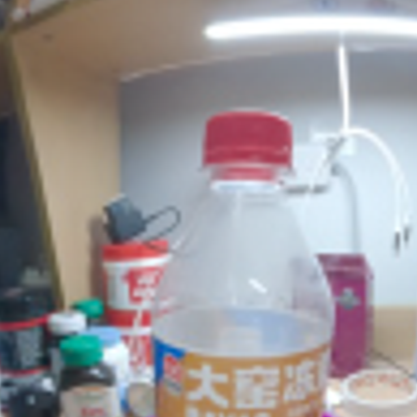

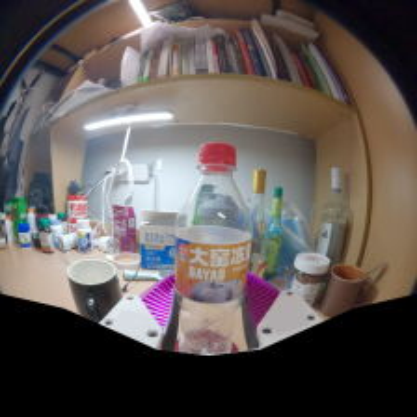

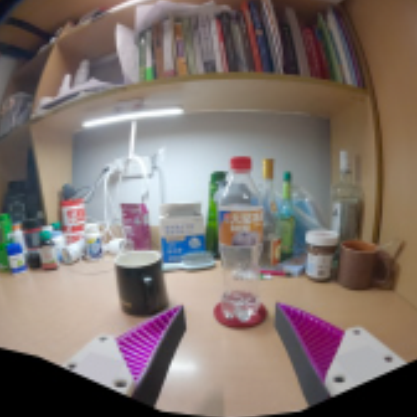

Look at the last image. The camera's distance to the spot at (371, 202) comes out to 431 millimeters.
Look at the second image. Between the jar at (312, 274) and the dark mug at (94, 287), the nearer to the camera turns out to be the dark mug.
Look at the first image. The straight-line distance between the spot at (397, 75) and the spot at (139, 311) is 582 millimeters.
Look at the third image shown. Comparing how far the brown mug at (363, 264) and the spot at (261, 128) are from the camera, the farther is the spot at (261, 128).
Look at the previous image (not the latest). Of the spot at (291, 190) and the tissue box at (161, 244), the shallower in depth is the tissue box at (161, 244).
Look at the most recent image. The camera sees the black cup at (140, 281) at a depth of 332 millimeters.
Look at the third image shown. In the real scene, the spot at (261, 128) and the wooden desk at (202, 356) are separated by 770 millimeters, point to point.
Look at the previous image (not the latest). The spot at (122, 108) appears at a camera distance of 336 millimeters.
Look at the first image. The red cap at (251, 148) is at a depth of 101 millimeters.
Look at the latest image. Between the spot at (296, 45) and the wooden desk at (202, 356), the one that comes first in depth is the wooden desk at (202, 356).
